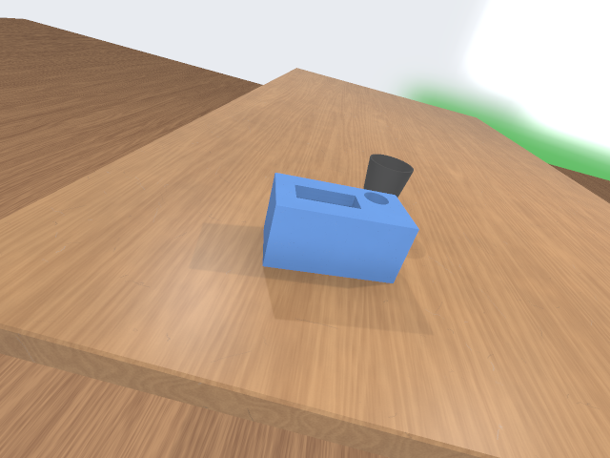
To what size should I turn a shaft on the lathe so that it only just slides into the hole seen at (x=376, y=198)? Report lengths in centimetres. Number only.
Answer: 3
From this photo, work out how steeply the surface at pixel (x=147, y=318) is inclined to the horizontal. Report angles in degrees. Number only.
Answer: 0
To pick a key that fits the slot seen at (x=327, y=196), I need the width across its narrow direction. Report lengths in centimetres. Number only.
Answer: 3
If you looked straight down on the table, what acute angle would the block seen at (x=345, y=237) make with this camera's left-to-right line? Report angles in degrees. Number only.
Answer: 5
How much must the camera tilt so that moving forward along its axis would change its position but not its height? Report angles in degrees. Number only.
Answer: 30
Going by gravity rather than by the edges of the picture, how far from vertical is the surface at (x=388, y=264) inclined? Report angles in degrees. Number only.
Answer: 0
